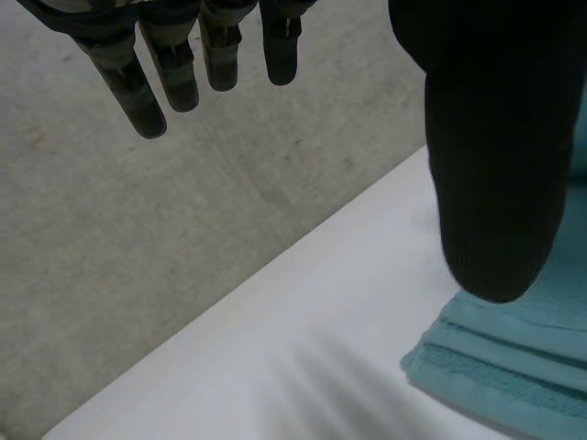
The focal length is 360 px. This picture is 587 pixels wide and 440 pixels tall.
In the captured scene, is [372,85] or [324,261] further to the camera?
[372,85]

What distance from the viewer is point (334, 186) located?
76.7 centimetres

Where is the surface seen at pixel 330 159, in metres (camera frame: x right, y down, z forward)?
(0.077, -0.135, 0.761)

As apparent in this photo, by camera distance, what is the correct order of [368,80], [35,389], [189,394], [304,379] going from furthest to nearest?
[368,80] > [35,389] > [189,394] > [304,379]

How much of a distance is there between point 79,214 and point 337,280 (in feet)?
1.462

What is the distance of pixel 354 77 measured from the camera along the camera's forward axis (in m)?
0.771

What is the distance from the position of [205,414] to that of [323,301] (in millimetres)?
197

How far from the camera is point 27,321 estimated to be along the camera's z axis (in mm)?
585

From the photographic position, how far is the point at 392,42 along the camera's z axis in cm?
80.0

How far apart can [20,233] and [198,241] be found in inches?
11.08

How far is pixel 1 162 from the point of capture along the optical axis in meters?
0.563

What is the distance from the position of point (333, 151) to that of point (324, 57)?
0.643 feet

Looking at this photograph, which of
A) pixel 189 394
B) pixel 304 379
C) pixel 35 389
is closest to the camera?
pixel 304 379

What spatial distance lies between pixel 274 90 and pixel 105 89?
0.996 feet

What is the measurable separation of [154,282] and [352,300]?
14.92 inches

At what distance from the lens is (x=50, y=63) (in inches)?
22.83

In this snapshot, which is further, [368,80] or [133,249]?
[368,80]

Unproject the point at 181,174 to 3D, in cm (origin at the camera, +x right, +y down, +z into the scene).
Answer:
(-20.7, -8.9, 65.9)

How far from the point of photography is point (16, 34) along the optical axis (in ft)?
1.846

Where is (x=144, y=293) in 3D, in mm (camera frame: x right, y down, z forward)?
(-270, 127, 645)

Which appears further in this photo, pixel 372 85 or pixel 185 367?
pixel 372 85

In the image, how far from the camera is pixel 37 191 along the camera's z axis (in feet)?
1.907

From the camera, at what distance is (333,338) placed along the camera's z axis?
407 mm
